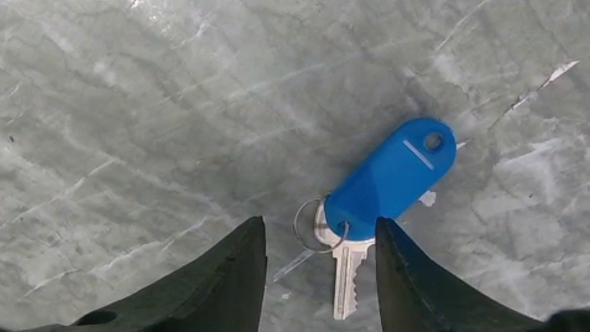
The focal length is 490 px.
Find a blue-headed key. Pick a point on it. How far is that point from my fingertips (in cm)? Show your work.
Where the fingertips would meet: pixel (318, 229), depth ≈ 14.9 cm
Blue-headed key: pixel (416, 157), depth ≈ 14.9 cm
Ahead = object depth - fingertip depth = 14.9 - 14.9 = 0.0 cm
Right of the fingertips ≈ 3.0 cm
Down from the fingertips ≈ -2.2 cm
Straight-line distance = √(ahead² + right² + down²) = √(0.0² + 3.0² + (-2.2)²) = 3.7 cm
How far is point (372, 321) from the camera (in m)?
0.181
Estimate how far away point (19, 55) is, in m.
0.134
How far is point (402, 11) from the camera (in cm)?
13.6
